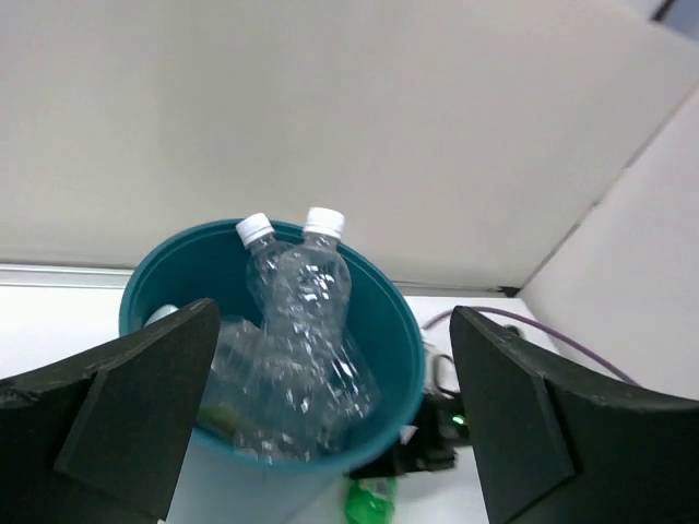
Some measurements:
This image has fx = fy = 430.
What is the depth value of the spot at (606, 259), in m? 0.847
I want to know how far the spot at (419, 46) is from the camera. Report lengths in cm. 54.5
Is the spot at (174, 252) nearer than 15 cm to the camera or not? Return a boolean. False
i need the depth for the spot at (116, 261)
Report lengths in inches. 25.9
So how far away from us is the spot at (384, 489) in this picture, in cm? 49.4
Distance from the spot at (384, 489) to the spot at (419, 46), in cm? 54.5
